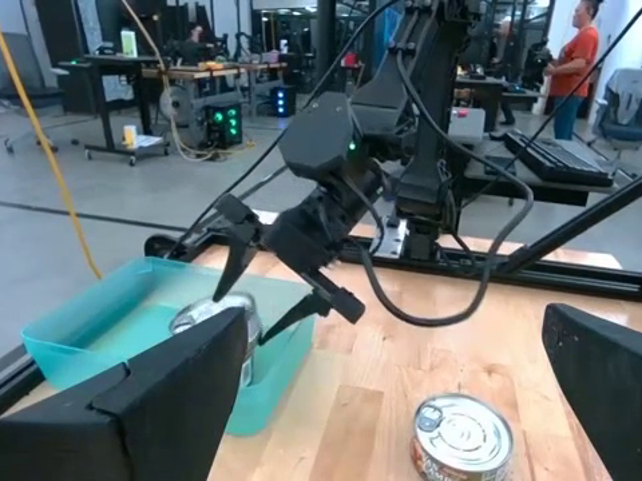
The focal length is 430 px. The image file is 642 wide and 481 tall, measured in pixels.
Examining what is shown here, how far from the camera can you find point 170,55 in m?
4.644

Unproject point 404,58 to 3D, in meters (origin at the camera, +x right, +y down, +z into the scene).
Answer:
(0.093, -0.202, 0.475)

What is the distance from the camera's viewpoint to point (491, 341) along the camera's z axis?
1.768ft

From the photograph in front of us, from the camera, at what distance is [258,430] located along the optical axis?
0.411 meters

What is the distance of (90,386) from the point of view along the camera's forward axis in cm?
6.9

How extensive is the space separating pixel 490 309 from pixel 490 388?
167 millimetres

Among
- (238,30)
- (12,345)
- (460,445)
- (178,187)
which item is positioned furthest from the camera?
(238,30)

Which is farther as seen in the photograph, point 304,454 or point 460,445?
point 304,454

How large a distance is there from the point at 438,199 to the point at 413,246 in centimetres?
9.7

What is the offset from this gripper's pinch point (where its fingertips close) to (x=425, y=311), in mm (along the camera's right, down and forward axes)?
(130, 81, 493)

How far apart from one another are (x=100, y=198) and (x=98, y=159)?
123.5 centimetres

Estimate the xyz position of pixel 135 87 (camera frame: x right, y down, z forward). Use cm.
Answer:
(-190.1, -158.0, 463.2)

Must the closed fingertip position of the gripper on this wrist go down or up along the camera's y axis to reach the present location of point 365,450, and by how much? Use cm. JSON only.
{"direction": "down", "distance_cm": 17.3}

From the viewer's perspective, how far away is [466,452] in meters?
0.349

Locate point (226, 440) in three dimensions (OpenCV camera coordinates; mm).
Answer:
(-87, 186, 407)

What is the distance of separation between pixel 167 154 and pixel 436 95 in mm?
4565

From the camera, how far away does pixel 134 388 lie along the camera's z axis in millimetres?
68

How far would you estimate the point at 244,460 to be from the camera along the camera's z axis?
38.5 centimetres

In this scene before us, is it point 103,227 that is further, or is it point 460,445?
point 103,227

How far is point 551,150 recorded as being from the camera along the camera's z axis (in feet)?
3.783

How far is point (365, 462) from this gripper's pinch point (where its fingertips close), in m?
0.326

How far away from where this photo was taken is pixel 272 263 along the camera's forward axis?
28.74 inches

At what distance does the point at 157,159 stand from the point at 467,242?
4.292 metres

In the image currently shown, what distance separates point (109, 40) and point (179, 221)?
8.074 ft

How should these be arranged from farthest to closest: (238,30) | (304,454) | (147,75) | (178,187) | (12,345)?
(238,30) > (147,75) > (178,187) > (12,345) > (304,454)

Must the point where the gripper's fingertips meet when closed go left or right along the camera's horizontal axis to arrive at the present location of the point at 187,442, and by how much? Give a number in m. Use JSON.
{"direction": "left", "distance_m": 0.043}
